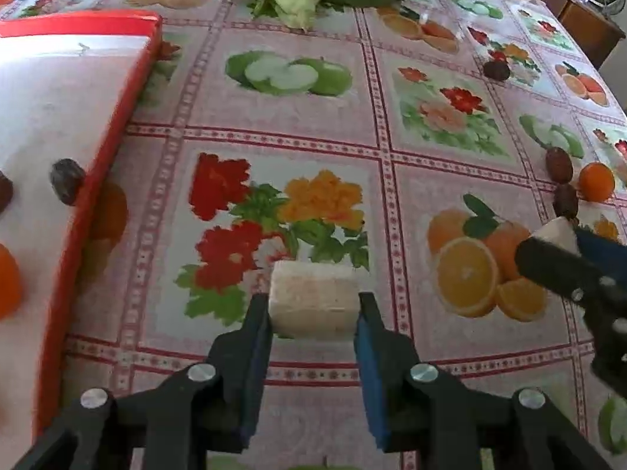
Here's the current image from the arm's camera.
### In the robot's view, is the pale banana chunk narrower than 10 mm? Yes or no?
No

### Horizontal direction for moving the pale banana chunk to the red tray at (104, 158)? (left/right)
Left

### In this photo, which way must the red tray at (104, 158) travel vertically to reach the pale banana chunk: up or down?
Down

